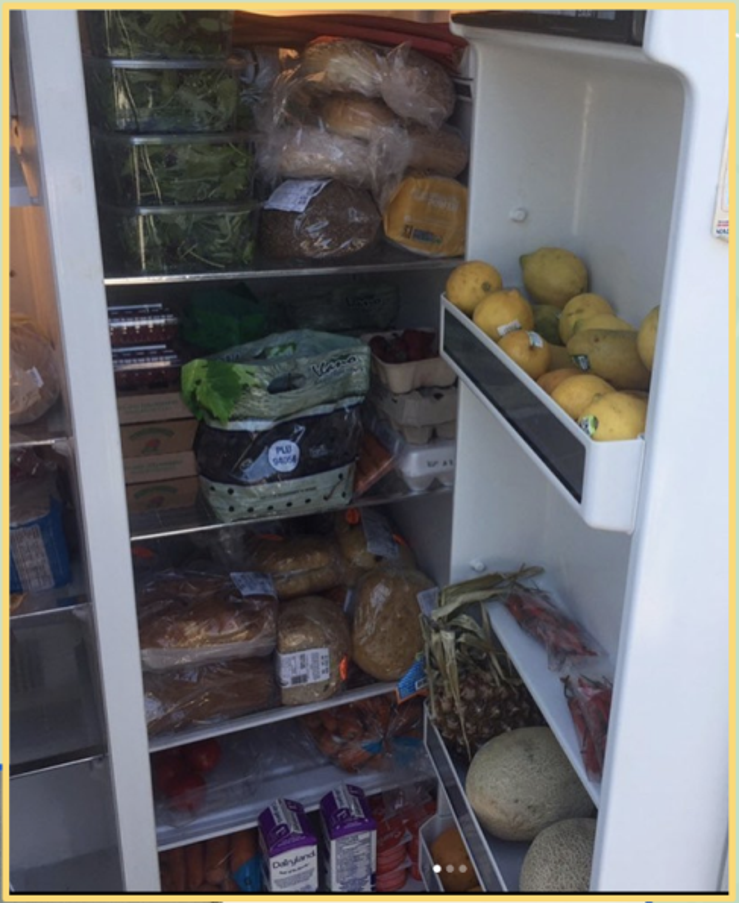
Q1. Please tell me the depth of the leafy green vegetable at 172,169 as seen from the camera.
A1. 1662 millimeters

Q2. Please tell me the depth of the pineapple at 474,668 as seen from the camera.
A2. 1786 millimeters

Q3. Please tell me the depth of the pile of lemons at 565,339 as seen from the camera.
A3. 1586 millimeters

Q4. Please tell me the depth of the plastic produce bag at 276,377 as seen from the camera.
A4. 1748 millimeters

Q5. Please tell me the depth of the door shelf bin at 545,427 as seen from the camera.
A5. 1407 millimeters

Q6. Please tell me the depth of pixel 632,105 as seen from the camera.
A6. 1554 millimeters

